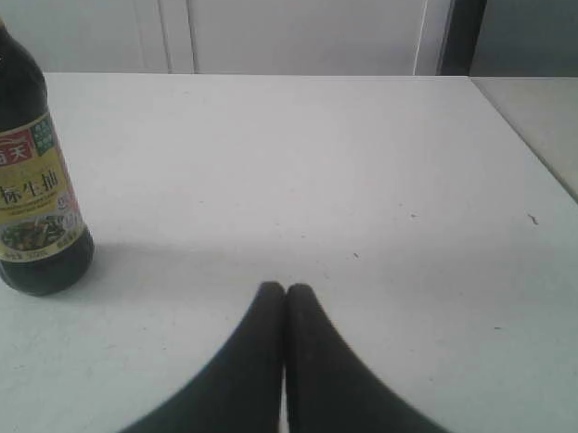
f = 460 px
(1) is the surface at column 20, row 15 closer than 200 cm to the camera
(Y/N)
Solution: Y.
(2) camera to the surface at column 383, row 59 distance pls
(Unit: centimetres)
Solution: It's roughly 107.4 cm from the lens.
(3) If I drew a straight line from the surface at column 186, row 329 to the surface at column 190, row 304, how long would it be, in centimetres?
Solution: Estimated: 2.2 cm.
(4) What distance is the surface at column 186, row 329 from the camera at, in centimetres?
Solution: Approximately 31.9 cm.
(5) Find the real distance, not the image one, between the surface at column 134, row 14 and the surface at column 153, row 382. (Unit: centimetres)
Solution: Close to 94.7 cm.
